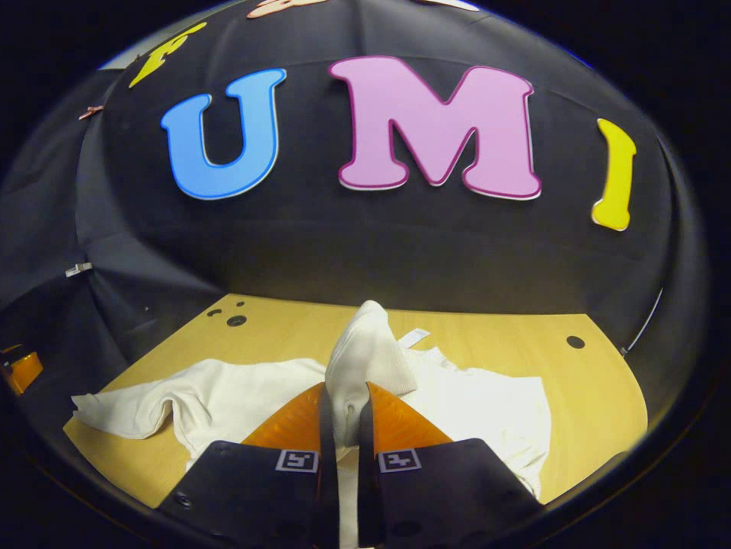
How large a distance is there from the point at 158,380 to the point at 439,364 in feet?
1.789

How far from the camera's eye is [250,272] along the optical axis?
545 millimetres

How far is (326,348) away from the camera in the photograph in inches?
18.11

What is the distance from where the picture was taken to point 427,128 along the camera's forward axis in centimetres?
32.5

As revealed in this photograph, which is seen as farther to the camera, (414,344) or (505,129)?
(414,344)

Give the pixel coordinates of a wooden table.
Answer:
(586, 396)

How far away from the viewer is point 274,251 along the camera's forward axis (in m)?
0.516

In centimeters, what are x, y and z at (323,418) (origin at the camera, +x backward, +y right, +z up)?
(-9.3, -1.8, -7.4)

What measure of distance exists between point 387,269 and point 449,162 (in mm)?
280

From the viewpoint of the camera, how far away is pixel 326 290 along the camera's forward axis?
580mm

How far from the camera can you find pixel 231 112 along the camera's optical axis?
0.320m

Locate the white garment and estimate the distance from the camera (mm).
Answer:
(236, 396), 313 mm

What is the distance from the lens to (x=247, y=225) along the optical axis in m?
0.472

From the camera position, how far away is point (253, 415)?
0.281 metres

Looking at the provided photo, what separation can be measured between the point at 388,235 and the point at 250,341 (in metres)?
0.386

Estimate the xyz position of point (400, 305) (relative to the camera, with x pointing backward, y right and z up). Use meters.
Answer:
(-0.583, 0.086, -0.084)

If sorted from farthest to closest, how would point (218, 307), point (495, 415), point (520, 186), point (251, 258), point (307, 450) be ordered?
point (218, 307)
point (251, 258)
point (520, 186)
point (495, 415)
point (307, 450)

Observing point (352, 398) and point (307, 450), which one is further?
point (352, 398)

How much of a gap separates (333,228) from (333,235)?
0.017 metres
